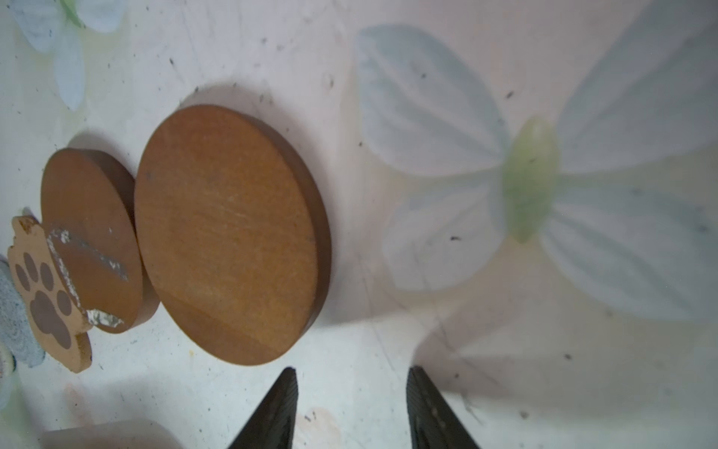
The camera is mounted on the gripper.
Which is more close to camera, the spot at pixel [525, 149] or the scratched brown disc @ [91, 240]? The spot at pixel [525, 149].
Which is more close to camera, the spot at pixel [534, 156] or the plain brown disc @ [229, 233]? The spot at pixel [534, 156].
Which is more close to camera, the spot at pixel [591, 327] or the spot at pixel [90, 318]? The spot at pixel [591, 327].
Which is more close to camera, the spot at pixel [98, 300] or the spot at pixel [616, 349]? The spot at pixel [616, 349].
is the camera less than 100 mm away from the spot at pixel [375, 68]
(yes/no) Yes.
